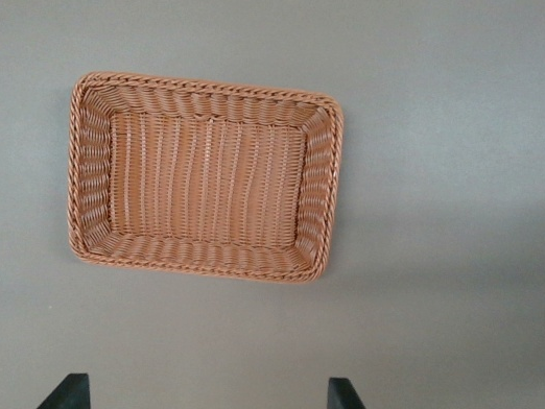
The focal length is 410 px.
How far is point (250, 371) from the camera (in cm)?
62.9
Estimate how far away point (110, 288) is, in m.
0.605
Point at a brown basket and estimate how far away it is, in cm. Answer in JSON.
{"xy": [200, 176], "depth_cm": 57.2}
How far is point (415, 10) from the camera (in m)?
0.541
